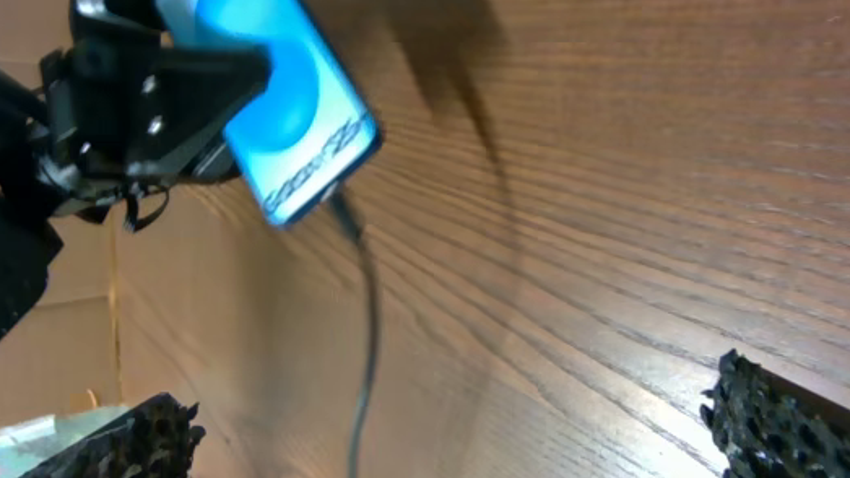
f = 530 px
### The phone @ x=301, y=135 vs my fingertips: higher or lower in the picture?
The phone @ x=301, y=135 is higher in the picture.

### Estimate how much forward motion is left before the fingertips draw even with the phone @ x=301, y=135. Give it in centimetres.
In the gripper's forward direction, the gap from the tips to the phone @ x=301, y=135 measures 16.9cm.

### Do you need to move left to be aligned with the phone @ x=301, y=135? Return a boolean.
True

